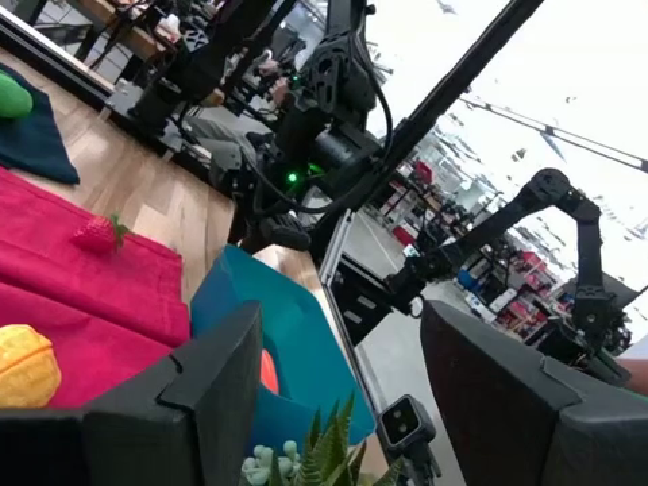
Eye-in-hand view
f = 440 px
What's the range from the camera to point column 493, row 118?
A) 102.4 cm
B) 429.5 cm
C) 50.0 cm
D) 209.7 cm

B)

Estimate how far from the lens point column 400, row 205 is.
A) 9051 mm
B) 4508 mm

B)

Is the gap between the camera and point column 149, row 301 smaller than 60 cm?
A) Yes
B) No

A)

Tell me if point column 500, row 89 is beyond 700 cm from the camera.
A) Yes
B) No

B)

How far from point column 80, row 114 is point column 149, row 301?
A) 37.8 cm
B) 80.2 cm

A)

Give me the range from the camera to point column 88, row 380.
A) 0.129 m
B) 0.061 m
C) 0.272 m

C)

